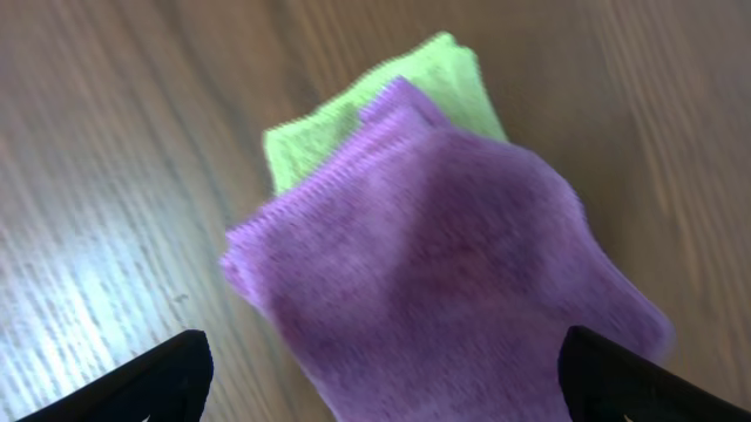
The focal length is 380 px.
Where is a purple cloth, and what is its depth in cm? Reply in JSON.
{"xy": [424, 269], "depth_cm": 15.9}
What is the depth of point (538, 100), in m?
0.240
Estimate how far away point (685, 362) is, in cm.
25.5
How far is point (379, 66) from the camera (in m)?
0.213
